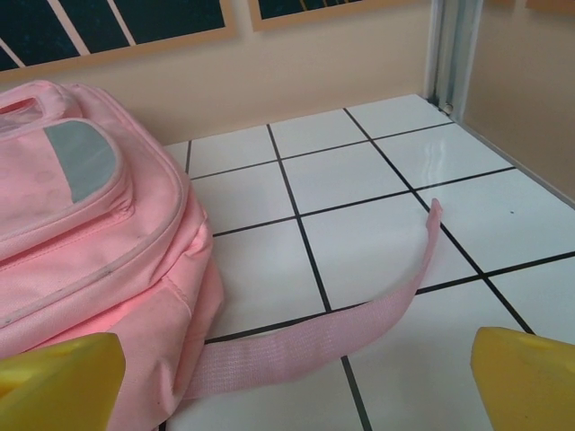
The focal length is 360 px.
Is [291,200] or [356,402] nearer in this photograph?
[356,402]

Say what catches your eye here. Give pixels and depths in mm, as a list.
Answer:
- bag (81, 224): 184 mm

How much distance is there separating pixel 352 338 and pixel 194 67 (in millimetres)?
367

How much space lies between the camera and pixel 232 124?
1.525 ft

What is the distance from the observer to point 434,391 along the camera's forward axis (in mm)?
173

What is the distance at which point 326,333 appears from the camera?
0.206 metres

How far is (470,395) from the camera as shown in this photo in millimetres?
169

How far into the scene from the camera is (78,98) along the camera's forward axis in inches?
11.97

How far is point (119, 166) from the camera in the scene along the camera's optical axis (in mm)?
202

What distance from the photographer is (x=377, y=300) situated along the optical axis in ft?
0.721

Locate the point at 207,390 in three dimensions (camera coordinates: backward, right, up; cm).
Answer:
(-19.0, -4.3, -9.2)

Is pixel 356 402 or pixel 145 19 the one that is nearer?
pixel 356 402

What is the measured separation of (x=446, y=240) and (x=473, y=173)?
93mm

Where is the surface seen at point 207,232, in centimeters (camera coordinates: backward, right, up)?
(-20.9, -4.7, -0.8)

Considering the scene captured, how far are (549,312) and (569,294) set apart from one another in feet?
0.068

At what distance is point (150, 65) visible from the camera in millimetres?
417

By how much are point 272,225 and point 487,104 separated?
1.013ft
